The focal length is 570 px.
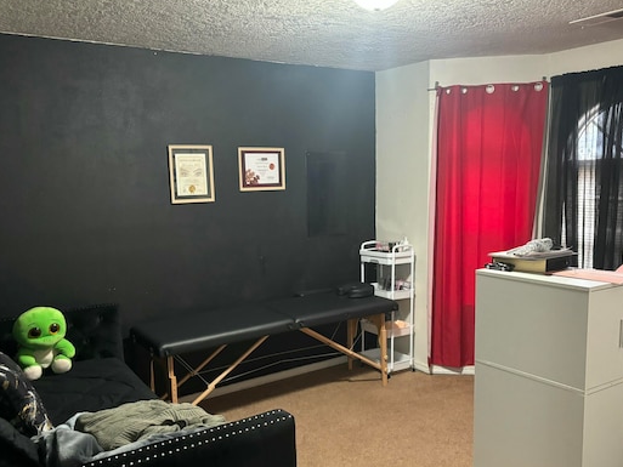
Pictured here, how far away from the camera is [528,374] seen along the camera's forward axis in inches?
79.1

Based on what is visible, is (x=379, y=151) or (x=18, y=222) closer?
(x=18, y=222)

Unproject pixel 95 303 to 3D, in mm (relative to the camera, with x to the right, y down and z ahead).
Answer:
(-1321, 433, 3508)

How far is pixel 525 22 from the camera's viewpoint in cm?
306

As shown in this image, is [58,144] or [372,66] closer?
[58,144]

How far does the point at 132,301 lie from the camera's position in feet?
11.9

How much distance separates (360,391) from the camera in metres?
3.95

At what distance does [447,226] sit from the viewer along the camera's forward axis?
4101 mm

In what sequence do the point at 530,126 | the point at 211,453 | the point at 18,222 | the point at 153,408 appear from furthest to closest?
the point at 530,126, the point at 18,222, the point at 153,408, the point at 211,453

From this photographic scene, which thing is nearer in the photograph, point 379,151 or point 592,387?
point 592,387

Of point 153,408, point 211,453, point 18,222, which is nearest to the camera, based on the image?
point 211,453

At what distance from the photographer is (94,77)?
3.43 m

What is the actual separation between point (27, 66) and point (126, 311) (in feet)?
5.00

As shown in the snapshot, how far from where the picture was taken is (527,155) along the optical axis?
391 centimetres

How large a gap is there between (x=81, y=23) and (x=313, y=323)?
2140mm

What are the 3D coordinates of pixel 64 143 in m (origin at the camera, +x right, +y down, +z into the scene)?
(-1.43, -0.52, 3.37)

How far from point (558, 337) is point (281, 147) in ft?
8.67

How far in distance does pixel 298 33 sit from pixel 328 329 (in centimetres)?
225

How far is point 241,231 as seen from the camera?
3995 millimetres

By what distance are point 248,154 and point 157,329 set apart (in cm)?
134

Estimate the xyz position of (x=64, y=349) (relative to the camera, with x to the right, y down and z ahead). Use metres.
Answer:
(-1.33, 0.63, 3.10)

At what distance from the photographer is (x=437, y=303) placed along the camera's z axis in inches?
165

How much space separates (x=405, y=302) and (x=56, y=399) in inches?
103
